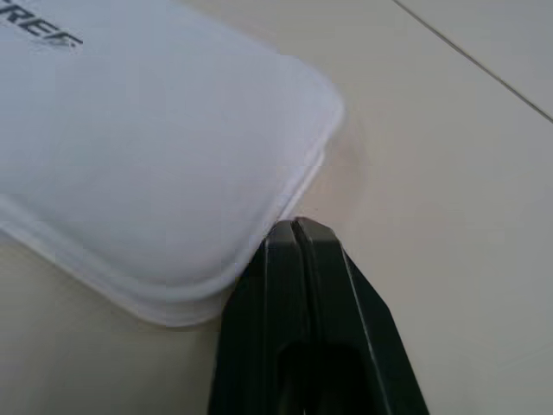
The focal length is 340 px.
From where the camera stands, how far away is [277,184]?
0.308ft

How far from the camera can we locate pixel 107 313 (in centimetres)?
7.8

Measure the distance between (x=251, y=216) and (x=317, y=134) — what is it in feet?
0.12

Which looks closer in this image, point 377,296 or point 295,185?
point 377,296

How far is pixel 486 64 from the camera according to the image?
0.590ft

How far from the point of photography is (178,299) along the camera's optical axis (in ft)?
0.25

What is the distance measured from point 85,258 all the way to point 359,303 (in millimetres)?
62

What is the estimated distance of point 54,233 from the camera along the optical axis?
0.08 meters

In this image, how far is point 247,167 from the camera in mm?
94

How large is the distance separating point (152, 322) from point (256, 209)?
0.119ft

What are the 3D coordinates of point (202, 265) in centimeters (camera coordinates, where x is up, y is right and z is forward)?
(-1.3, -1.6, 7.8)

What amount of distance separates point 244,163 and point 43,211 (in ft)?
0.17

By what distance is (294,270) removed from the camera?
66mm

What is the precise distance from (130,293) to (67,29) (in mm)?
91

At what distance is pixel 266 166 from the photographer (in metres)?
0.10

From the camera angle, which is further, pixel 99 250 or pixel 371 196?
pixel 371 196

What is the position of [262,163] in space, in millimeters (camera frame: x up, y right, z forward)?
(12, -3, 95)

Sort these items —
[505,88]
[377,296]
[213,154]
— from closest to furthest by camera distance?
[377,296]
[213,154]
[505,88]

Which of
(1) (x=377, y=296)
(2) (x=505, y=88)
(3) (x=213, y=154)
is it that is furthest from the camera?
(2) (x=505, y=88)

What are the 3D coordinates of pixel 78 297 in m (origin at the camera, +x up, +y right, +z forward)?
(-0.021, -0.046, 0.079)

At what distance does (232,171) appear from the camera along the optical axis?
0.09 m

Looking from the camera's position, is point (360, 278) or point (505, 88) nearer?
point (360, 278)
